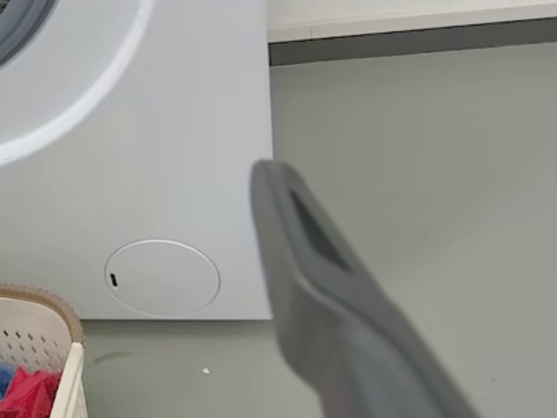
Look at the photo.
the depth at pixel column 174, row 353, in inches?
27.8
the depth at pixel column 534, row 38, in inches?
45.9
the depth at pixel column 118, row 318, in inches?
27.4
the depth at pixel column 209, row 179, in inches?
22.9
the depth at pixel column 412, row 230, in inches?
33.8
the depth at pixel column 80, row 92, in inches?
21.0
